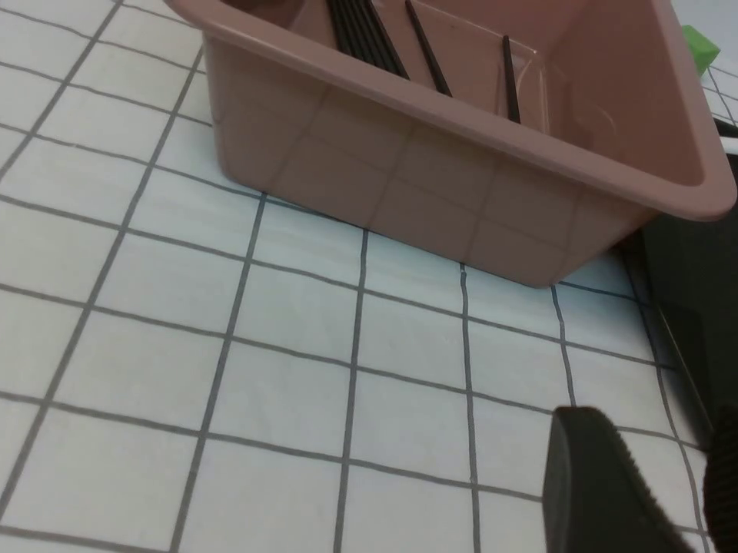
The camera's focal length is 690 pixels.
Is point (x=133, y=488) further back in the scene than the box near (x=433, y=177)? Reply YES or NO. NO
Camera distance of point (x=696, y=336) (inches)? 12.7in
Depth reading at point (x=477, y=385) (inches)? 10.8in
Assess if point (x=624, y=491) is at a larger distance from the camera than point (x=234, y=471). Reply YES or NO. NO
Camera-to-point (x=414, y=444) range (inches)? 9.6in
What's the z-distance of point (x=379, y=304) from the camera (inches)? 11.2in
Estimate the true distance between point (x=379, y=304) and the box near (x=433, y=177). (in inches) 2.3in
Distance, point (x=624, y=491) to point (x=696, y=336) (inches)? 10.4in
